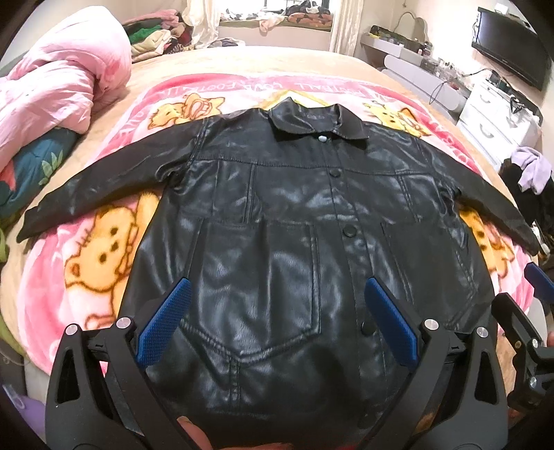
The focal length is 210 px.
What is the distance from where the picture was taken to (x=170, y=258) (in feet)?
0.63

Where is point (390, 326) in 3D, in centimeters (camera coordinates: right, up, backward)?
(5.1, -4.8, -7.8)

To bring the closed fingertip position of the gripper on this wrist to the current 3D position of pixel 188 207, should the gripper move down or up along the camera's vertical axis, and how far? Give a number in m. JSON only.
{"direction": "up", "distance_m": 0.051}

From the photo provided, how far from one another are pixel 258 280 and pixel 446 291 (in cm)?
22.1

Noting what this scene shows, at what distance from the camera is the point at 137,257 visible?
18.0cm

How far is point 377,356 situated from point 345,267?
96 millimetres

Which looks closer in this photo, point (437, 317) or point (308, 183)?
point (437, 317)

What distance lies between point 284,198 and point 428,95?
1.86 metres

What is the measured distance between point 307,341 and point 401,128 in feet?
1.76

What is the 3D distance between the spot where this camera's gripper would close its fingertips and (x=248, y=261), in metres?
0.07

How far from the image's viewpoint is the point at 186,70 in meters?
0.76

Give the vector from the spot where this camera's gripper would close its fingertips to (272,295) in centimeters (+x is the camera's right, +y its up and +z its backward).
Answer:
(-0.4, -3.2, -5.0)

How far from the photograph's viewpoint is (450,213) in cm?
25.9

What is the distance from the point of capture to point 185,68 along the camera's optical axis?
2.556ft

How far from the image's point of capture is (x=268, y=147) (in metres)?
0.33

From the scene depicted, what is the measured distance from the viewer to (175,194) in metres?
0.26

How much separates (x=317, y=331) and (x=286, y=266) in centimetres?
6.8

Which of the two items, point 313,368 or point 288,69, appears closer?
point 313,368

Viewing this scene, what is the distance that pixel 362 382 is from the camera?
0.442ft

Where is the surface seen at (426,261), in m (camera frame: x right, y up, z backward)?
(0.185, -0.050, -0.213)

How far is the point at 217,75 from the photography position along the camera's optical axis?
0.58m

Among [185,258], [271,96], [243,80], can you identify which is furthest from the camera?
[243,80]

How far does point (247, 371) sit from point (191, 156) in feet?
0.93

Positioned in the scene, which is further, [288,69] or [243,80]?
[288,69]

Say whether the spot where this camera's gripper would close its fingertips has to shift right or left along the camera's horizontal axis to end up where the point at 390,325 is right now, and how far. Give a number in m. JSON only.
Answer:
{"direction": "right", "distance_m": 0.051}

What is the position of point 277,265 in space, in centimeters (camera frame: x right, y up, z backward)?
(0.1, -4.3, -19.9)

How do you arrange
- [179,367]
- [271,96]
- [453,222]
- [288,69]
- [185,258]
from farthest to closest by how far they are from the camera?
[288,69] → [271,96] → [453,222] → [185,258] → [179,367]
